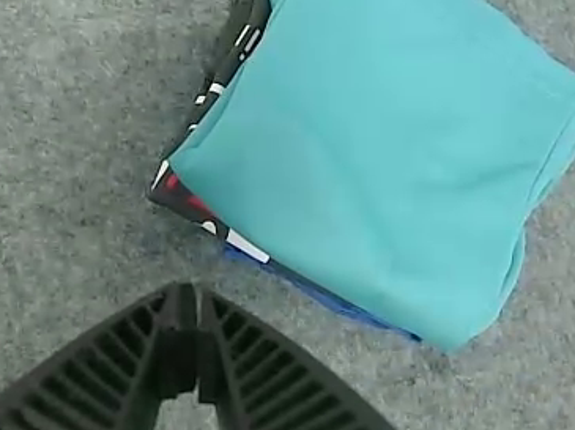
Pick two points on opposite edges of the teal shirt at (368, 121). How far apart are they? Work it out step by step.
Actual size ≈ 16.8 cm
Edges: (213, 45), (538, 204)
Size in pixels = sqrt((538 - 213)^2 + (204 - 45)^2) = 362 px
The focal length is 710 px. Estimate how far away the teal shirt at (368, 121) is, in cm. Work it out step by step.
Depth = focal length * actual size / size in pixels = 710 * 16.8 / 362 = 33.0 cm
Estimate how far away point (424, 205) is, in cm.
29.7
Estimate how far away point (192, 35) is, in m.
0.36
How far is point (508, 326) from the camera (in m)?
0.40
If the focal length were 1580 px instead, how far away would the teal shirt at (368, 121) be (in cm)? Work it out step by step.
Depth = focal length * actual size / size in pixels = 1580 * 16.8 / 362 = 73.3 cm
